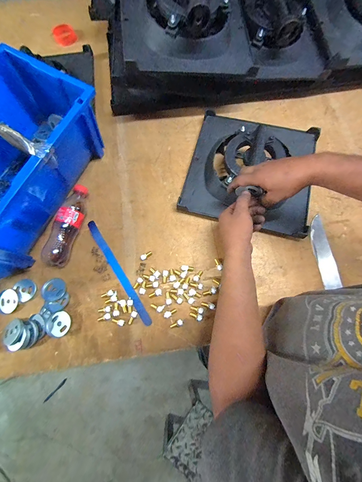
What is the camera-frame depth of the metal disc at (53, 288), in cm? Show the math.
Edges: (41, 290), (66, 290)
Real span across the line of sight ≈ 5.7 cm
Span in the image = 66 - 41 = 25 px
Focal length ≈ 220 px
Distance = focal length * real span / span in the image = 220 * 5.7 / 25 = 50.2 cm
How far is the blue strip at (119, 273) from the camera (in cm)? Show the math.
Edges: (89, 222), (149, 325)
Real span across the line of sight ≈ 27.3 cm
Span in the image = sqrt((149 - 89)^2 + (325 - 222)^2) = 119 px
Distance = focal length * real span / span in the image = 220 * 27.3 / 119 = 50.5 cm
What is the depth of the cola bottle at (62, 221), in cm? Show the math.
Edges: (81, 185), (50, 266)
Real span across the line of sight ≈ 20.0 cm
Span in the image = sqrt((81 - 50)^2 + (266 - 185)^2) = 87 px
Distance = focal length * real span / span in the image = 220 * 20.0 / 87 = 50.6 cm
